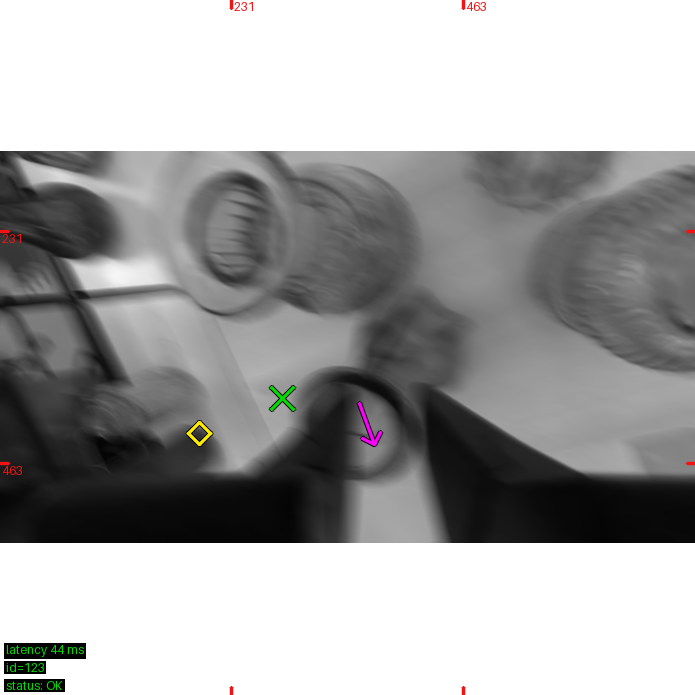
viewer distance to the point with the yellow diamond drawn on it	36.2 cm
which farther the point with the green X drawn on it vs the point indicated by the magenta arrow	The point with the green X drawn on it
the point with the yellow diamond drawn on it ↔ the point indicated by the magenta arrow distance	30.3 cm
